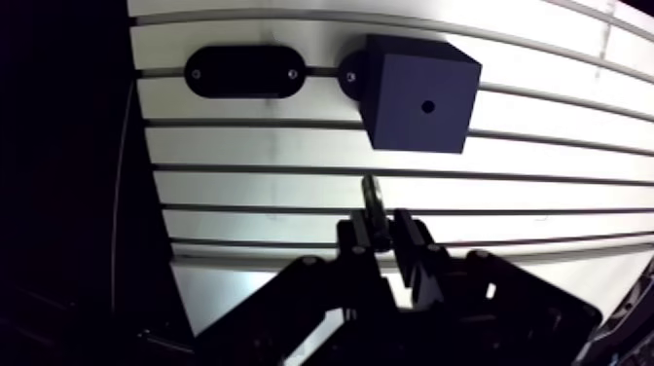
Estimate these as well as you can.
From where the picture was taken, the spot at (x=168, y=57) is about 29.8 cm away.
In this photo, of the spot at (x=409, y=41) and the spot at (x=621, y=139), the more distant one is the spot at (x=621, y=139).
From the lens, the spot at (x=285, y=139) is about 34.8 cm away.
